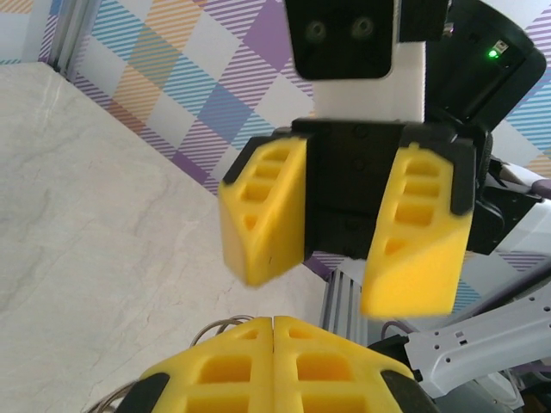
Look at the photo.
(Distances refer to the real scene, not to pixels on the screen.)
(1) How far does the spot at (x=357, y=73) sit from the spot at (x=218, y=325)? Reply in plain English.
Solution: Approximately 408 millimeters.
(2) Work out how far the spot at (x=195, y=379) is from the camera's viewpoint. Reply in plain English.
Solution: Its depth is about 64 millimeters.
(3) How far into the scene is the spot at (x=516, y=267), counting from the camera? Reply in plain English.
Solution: It's about 662 millimeters away.
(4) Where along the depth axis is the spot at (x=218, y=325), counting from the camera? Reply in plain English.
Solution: About 467 millimeters.
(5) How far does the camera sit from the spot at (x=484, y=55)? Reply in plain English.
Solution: Somewhere near 180 millimeters.
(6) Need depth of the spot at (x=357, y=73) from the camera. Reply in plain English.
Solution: 140 millimeters.
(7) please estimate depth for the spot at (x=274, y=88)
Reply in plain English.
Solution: About 631 millimeters from the camera.
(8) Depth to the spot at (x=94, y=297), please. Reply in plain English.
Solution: Its depth is about 394 millimeters.
